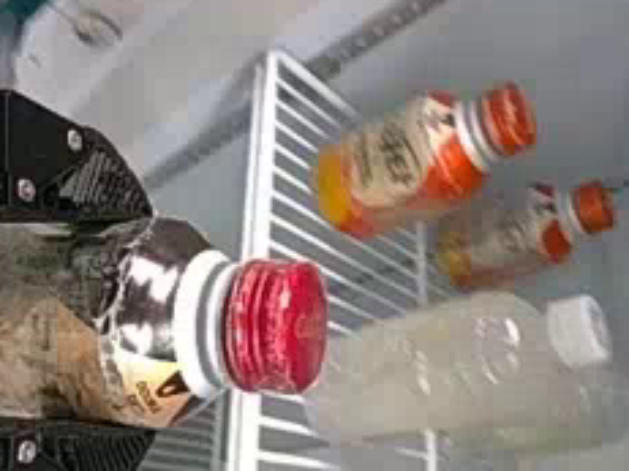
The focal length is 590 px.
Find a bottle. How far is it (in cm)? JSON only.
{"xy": [102, 325], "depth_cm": 15.3}
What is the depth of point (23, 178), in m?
0.136
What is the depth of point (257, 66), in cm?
38.4
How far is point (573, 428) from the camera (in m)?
0.360
